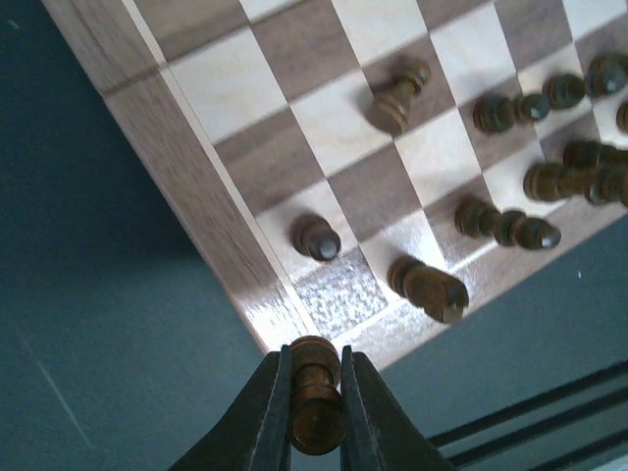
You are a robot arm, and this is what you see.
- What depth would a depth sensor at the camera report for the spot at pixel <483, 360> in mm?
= 207
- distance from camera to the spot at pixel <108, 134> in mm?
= 147
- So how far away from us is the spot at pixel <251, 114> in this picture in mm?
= 135
